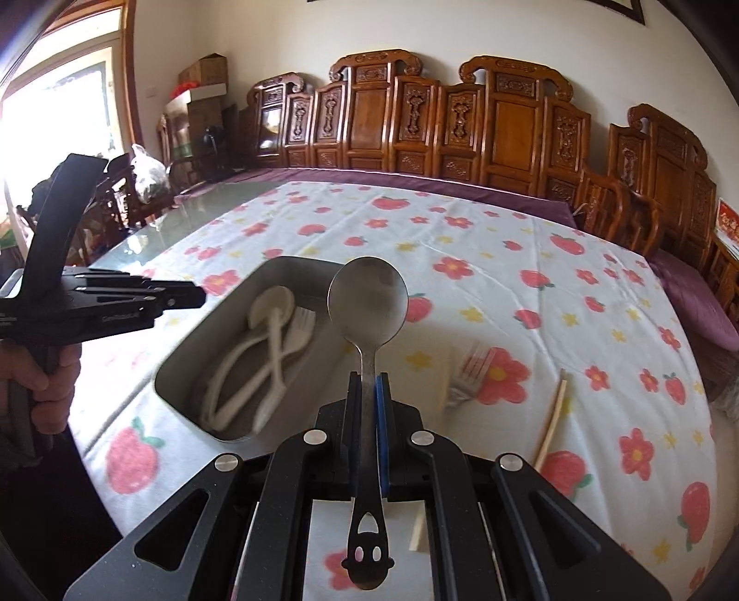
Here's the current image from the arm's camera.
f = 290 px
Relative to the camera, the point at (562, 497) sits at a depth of 4.8 centimetres.
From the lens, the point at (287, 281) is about 33.0 centimetres away.
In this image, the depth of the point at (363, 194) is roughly 64.4 centimetres.
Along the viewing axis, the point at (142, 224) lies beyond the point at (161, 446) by 88.4 centimetres.
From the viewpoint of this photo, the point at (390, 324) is 14.4 centimetres away.
